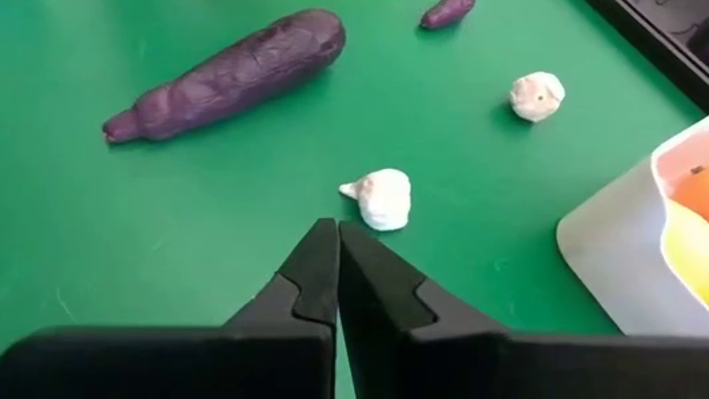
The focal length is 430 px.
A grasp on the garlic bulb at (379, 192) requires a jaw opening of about 1.1 inches.
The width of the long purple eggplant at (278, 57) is 1.4 inches.
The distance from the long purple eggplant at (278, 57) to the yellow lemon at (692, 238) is 9.5 inches.
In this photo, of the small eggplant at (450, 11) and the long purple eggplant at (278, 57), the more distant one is the small eggplant.
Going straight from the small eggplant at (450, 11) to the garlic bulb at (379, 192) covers 7.4 inches.
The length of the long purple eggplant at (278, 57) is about 6.1 inches.
